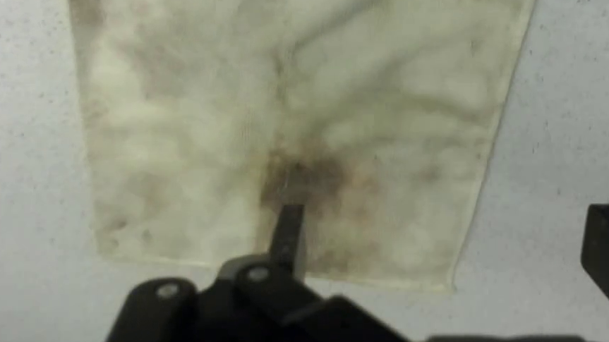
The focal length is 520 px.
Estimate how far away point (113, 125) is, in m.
0.38
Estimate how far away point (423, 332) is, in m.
0.46
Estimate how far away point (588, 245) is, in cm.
16.0
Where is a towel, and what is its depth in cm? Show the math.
Pixel: (311, 70)
Edge pixels: (79, 94), (507, 94)
Apparent size = 507 - 79 = 428 px
Actual size ≈ 29.7 cm
Distance = focal length * actual size / apparent size = 520 * 29.7 / 428 = 36.1 cm
